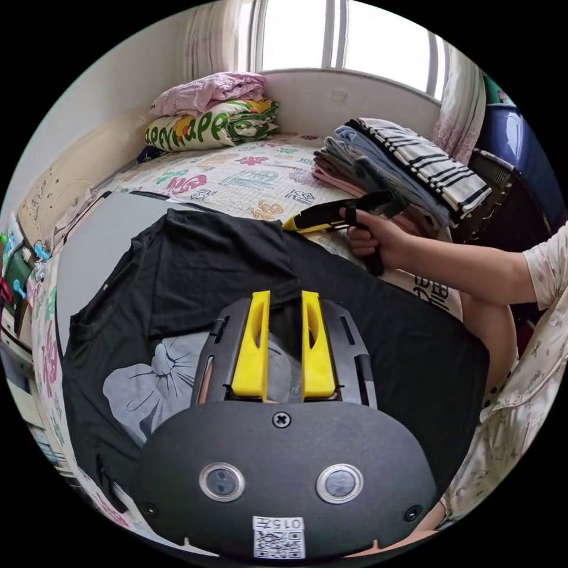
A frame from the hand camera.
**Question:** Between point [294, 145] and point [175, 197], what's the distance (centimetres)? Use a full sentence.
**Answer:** The distance separating point [294, 145] and point [175, 197] is roughly 83.4 cm.

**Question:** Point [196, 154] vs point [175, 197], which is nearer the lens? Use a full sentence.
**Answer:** When point [196, 154] and point [175, 197] are compared by distance to the camera, the closer is point [175, 197].

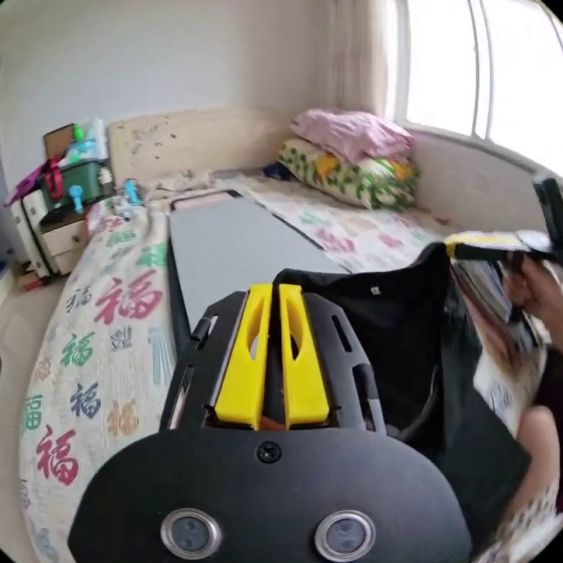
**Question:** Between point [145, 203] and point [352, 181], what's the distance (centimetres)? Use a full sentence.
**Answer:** The distance separating point [145, 203] and point [352, 181] is roughly 146.9 cm.

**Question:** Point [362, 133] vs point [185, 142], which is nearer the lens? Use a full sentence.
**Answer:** When point [362, 133] and point [185, 142] are compared by distance to the camera, the closer is point [362, 133].

